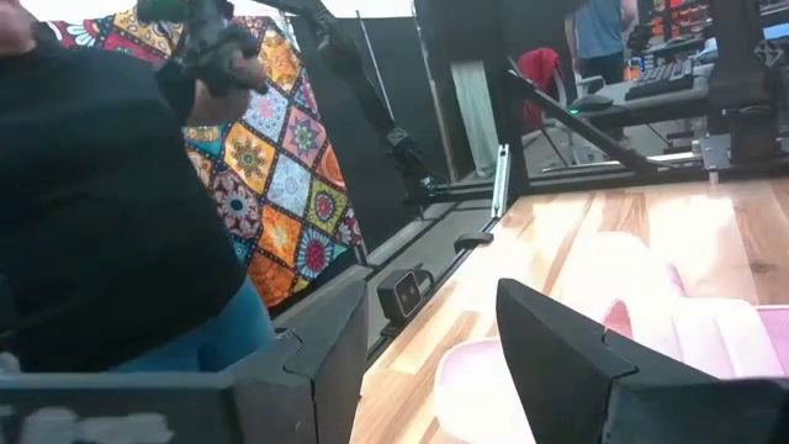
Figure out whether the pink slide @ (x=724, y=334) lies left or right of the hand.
I'm going with right.
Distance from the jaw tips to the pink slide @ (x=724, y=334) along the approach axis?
86 millimeters in the pointing direction.
